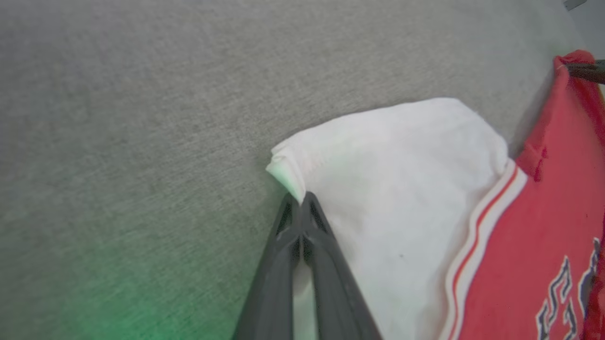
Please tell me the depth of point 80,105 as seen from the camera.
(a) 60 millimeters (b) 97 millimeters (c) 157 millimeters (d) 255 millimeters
b
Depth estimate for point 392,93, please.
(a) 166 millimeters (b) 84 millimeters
a
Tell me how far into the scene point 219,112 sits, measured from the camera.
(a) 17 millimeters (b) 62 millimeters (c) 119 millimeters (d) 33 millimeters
c
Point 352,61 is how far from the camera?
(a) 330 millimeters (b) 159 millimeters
b
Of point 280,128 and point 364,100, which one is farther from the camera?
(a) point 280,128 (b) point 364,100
b
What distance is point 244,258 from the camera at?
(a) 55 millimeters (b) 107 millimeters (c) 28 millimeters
b
